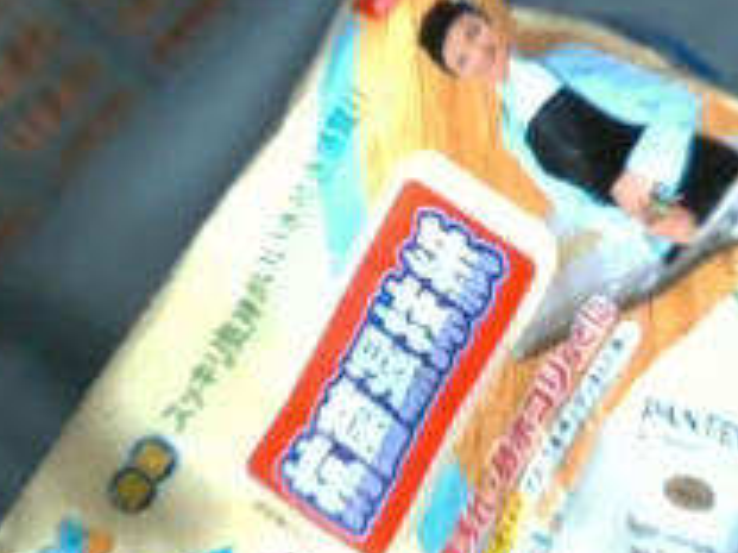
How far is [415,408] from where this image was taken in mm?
276

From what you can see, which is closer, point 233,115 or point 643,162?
point 643,162

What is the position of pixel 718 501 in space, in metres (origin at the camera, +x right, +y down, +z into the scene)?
(0.084, 0.054, 0.268)

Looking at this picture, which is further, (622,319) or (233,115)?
(233,115)

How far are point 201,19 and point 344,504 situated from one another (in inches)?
4.88

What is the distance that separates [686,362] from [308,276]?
0.307 feet

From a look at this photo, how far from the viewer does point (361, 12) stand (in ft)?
0.969

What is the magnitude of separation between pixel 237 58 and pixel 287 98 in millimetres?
17

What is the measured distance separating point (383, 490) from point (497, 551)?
3.1 centimetres

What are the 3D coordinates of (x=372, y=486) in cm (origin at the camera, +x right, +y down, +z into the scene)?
(0.2, 5.0, 27.7)

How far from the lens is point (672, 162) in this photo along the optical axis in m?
0.272

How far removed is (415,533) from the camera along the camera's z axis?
275 mm

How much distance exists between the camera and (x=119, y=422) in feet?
0.973

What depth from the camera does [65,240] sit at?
1.034ft

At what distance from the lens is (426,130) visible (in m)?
0.279

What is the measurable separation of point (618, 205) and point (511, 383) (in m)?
0.049

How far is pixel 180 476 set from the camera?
0.952 ft

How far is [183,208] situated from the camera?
1.063 feet

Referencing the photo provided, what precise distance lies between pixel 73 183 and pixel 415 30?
0.094m

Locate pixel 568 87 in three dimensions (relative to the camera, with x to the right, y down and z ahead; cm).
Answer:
(4.9, -4.5, 27.9)
